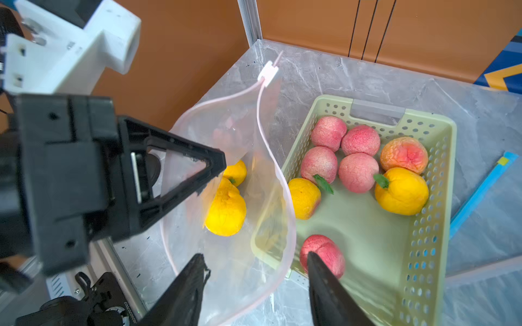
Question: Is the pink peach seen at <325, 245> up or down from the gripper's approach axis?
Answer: Down

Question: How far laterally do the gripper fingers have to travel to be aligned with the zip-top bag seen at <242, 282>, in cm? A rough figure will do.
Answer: Left by 2 cm

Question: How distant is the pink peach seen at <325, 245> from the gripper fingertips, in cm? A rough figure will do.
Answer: 20 cm

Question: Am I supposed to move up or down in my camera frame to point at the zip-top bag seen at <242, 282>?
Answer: Down

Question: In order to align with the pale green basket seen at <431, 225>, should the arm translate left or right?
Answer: Right

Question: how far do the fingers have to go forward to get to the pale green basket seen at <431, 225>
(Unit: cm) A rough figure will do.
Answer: 12 cm

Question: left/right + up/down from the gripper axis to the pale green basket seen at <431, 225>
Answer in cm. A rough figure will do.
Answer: Right by 23 cm, down by 9 cm

